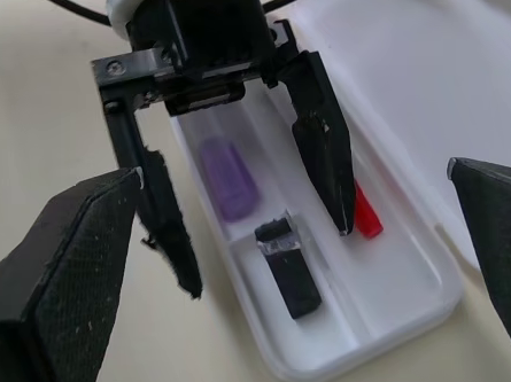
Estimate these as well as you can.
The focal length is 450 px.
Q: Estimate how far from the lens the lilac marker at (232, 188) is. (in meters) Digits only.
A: 0.224
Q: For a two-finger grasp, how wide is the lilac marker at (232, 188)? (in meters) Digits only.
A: 0.023
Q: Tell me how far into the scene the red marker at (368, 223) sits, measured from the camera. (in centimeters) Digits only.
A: 20.4
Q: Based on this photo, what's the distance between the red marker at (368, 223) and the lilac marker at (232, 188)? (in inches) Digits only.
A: 2.6
